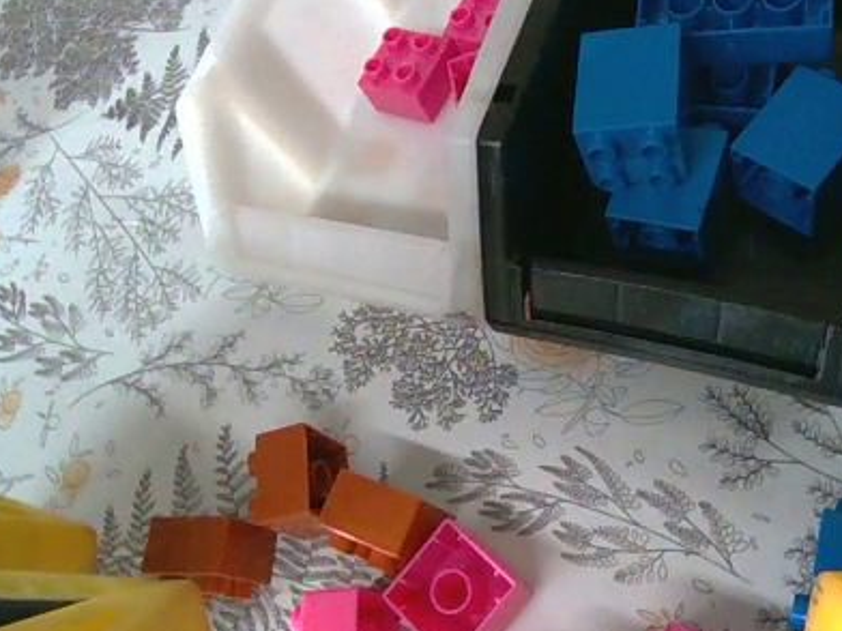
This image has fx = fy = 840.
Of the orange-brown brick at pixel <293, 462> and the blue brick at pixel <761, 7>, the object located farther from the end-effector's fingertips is the blue brick.
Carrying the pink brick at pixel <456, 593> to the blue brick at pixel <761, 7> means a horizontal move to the right in the frame.
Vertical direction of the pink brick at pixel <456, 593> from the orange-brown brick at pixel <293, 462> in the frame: down
